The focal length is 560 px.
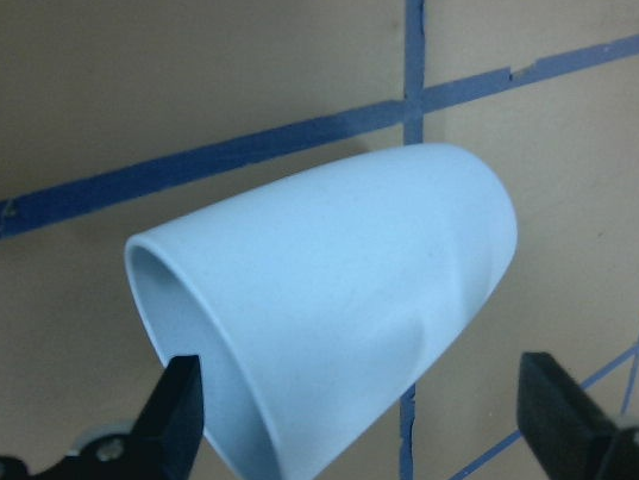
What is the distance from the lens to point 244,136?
0.175m

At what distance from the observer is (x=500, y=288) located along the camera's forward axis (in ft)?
0.951

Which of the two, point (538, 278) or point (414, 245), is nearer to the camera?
point (414, 245)

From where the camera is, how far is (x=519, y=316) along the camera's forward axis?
312 mm

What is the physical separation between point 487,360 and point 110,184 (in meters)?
0.231

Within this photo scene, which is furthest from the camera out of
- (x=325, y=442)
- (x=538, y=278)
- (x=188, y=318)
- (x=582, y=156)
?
(x=538, y=278)

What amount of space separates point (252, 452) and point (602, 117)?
243mm

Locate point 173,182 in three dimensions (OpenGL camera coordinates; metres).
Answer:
(-0.044, 0.017, -0.167)

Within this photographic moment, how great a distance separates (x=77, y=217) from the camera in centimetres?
15.5

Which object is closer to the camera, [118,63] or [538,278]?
[118,63]

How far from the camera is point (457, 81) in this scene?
0.218m

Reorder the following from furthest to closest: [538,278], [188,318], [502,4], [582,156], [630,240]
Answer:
[630,240]
[538,278]
[582,156]
[502,4]
[188,318]

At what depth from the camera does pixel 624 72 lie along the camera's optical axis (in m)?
0.281

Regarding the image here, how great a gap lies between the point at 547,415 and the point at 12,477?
0.108 metres

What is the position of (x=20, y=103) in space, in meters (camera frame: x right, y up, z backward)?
(-0.074, 0.034, -0.137)

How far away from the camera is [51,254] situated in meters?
0.155

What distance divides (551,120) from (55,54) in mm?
215

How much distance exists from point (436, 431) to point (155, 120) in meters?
0.232

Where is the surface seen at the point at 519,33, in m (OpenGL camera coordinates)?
(0.082, 0.085, -0.228)

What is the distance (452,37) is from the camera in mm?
208

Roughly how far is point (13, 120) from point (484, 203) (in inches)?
5.09

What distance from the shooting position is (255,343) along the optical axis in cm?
11.5

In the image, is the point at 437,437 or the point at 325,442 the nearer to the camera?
the point at 325,442
